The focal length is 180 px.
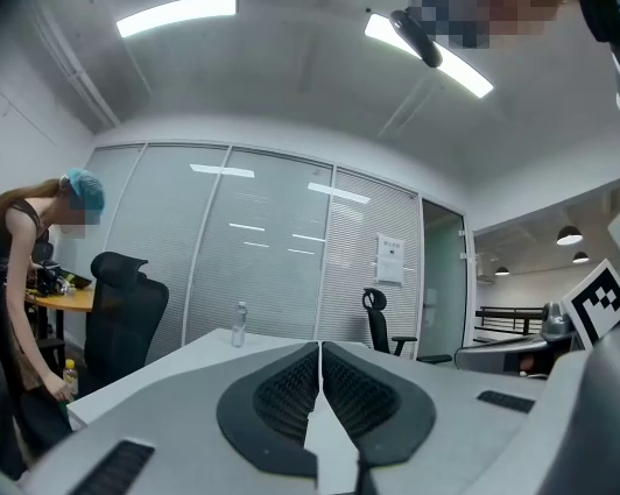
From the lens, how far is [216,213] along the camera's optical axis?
1.47 metres

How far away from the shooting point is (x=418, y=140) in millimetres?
2150

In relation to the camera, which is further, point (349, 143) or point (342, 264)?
point (349, 143)

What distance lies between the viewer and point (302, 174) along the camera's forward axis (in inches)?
67.06

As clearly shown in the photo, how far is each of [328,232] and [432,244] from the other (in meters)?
1.73

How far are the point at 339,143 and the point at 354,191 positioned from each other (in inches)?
25.78

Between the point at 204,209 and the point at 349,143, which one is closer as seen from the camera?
the point at 204,209

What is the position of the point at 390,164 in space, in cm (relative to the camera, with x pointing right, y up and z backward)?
(98.5, 103.6, -195.5)

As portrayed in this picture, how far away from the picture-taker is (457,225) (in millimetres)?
2091

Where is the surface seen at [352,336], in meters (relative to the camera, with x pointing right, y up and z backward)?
(0.374, -0.785, -1.418)

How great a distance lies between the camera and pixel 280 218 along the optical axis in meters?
1.56

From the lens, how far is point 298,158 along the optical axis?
1.73m

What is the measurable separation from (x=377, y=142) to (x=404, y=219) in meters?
1.07

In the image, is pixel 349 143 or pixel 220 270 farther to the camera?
pixel 349 143

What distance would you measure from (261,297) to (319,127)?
1.98m

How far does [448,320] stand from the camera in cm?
184.3

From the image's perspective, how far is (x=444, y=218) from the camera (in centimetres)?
216.5
